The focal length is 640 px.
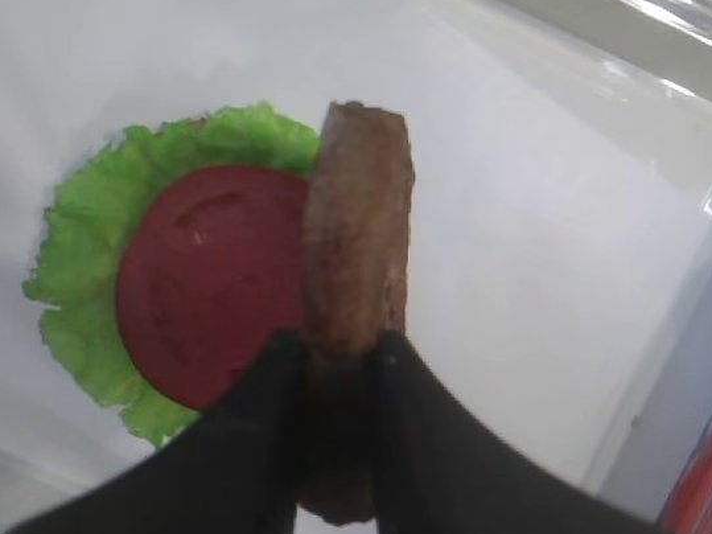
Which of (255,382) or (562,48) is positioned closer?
(255,382)

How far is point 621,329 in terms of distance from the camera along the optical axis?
9.78 inches

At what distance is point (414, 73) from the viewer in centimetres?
23.4

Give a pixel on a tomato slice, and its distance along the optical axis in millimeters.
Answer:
(204, 280), 207 millimeters

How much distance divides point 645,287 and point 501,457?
7.68 inches

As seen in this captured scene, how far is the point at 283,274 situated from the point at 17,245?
104 mm

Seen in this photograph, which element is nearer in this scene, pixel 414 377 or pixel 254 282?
pixel 414 377

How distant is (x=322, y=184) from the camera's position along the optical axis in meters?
0.109

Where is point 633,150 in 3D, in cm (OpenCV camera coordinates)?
(10.2, -4.3, 24.1)

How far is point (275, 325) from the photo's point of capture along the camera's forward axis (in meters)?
0.212

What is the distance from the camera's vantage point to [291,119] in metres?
0.212

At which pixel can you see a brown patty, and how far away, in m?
(358, 234), 0.106 m

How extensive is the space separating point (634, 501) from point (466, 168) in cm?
13.6

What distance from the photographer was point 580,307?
0.247 metres

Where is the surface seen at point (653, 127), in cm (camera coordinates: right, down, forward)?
(10.9, -5.1, 24.0)

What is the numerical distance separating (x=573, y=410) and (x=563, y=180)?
0.088 metres

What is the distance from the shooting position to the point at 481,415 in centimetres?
25.1

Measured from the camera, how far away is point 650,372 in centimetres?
25.0
